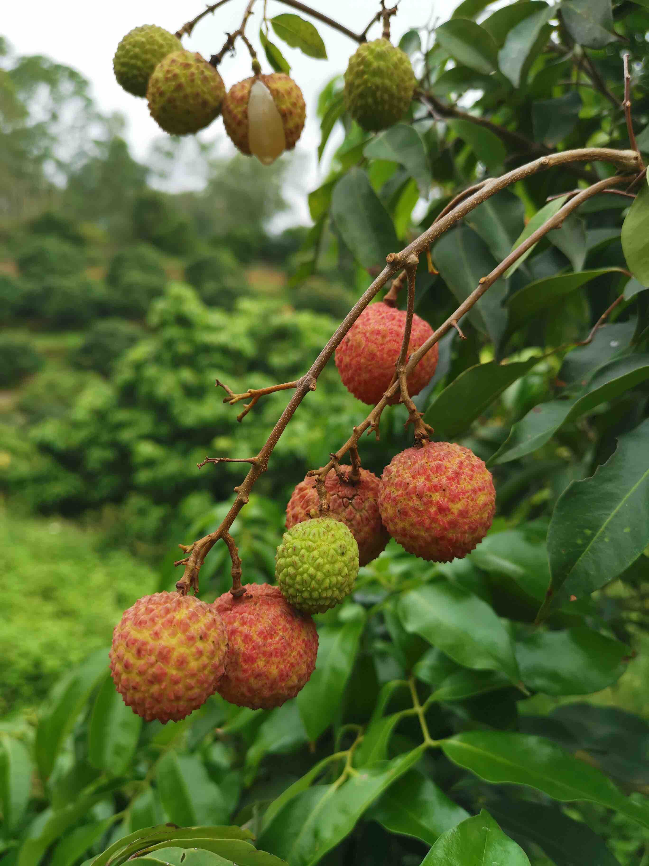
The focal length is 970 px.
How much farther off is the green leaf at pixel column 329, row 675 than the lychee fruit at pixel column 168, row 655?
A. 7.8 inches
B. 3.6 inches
B
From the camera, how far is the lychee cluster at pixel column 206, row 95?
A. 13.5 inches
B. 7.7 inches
A
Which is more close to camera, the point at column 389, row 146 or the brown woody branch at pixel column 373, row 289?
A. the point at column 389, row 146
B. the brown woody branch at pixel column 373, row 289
B
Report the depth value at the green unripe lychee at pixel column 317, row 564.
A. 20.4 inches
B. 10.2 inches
B
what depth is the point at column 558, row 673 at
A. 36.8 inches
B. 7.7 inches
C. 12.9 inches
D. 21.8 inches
C
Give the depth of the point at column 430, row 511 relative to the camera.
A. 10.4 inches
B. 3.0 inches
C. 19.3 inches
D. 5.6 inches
A
